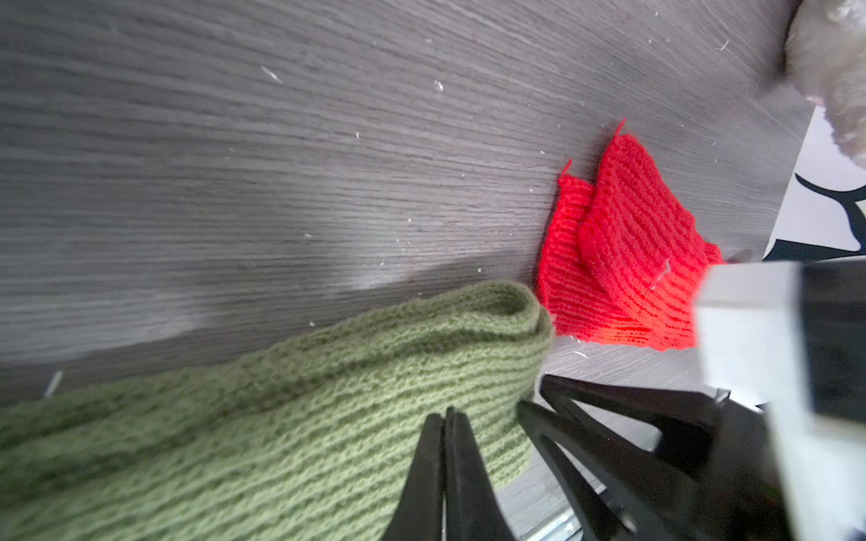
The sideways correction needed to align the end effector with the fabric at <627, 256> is 12.2 cm right.
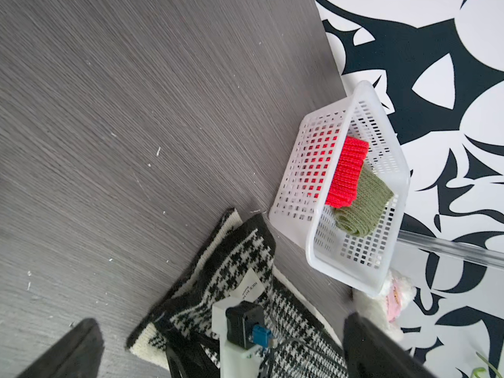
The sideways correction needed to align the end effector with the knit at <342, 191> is 21.0 cm right.
